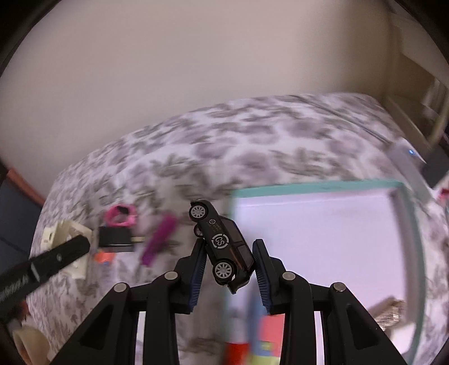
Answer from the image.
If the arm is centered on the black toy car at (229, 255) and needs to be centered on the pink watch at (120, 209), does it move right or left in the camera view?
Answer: left
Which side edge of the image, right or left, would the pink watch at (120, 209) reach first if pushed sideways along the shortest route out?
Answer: left
